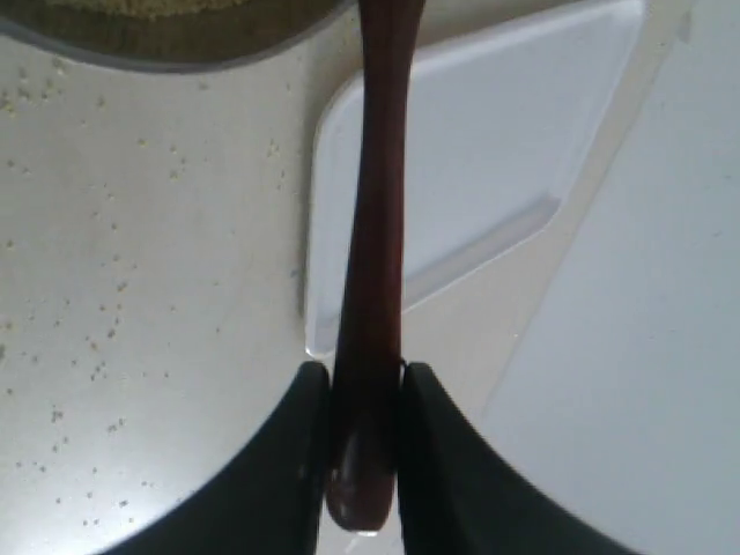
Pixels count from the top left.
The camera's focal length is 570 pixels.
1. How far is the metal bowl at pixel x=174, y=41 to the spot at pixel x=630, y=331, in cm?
53.9
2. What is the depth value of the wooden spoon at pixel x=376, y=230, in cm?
11.2
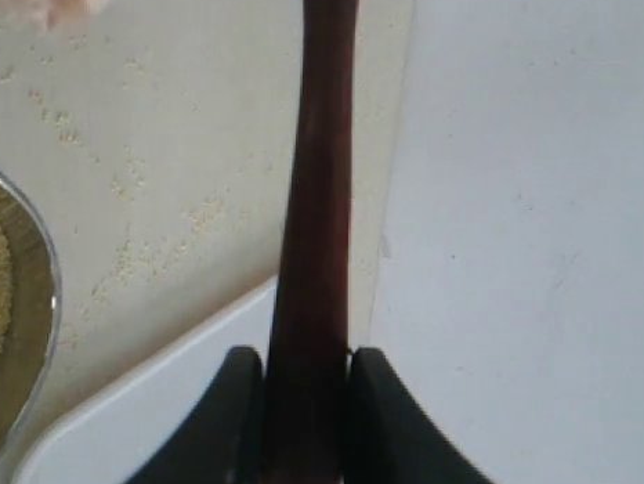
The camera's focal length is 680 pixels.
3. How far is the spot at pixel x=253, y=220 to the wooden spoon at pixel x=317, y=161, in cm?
31.0
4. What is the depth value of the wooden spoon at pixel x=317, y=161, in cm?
11.5
